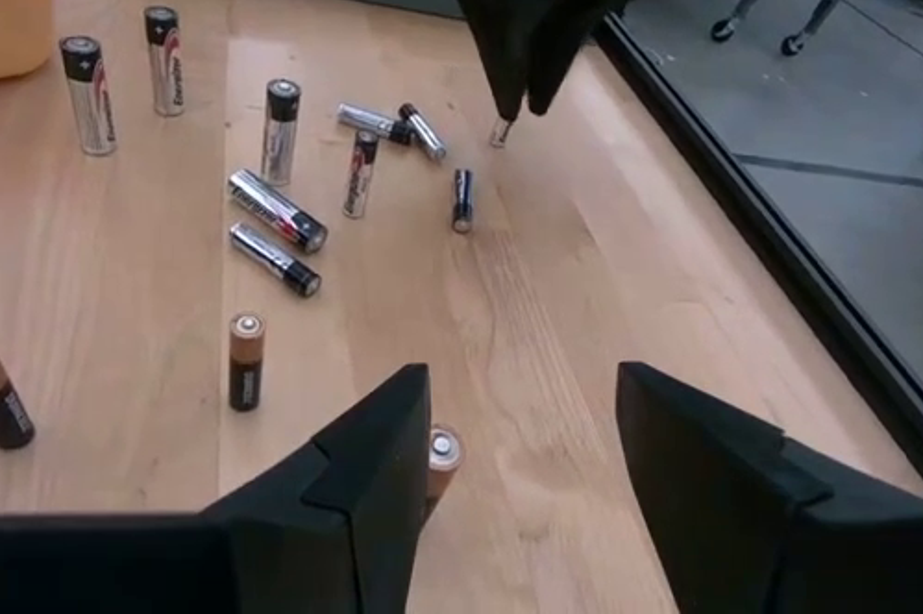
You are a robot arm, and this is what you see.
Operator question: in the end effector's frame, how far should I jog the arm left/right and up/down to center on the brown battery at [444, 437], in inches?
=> Left by 0.6 inches / down by 1.6 inches
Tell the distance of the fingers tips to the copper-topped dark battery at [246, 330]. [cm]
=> About 10.1 centimetres
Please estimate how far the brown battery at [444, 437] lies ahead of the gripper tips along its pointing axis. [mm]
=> About 42 millimetres
